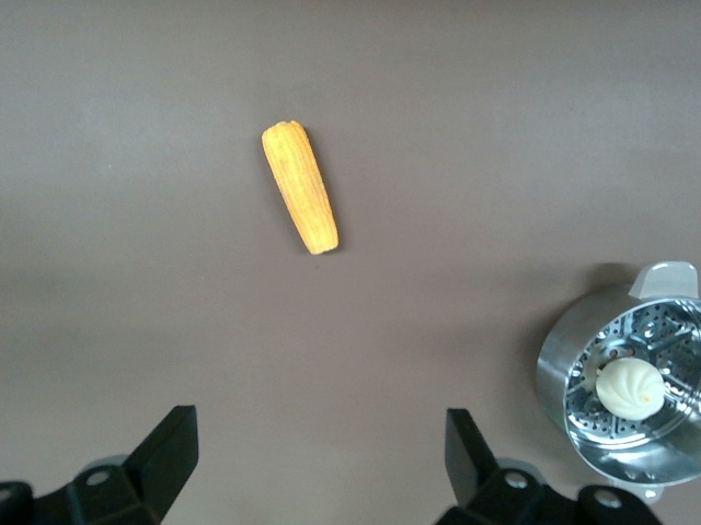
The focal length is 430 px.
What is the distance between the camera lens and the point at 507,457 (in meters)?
0.594

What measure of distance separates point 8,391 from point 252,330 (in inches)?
13.52

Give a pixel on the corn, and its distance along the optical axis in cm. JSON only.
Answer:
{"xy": [300, 186], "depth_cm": 47.3}

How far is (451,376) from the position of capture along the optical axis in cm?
56.9

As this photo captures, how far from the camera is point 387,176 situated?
20.34 inches

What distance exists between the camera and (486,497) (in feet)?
0.327

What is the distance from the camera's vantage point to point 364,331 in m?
0.555

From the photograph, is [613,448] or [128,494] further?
[613,448]

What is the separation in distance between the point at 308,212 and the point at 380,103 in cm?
15.7

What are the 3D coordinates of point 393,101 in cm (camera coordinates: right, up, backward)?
(4.8, 19.3, -49.9)

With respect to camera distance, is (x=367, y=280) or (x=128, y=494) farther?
(x=367, y=280)

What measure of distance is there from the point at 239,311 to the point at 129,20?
1.191 ft

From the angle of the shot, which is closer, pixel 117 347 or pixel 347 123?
pixel 347 123

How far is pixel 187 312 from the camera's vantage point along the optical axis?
54.7 centimetres

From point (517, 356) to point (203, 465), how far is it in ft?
1.509

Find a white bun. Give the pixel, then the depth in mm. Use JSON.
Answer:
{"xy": [629, 388], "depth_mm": 530}

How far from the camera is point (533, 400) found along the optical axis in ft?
1.895

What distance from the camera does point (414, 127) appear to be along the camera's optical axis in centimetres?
50.5

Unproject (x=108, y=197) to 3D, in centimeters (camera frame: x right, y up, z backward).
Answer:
(-30.0, 8.2, -51.7)
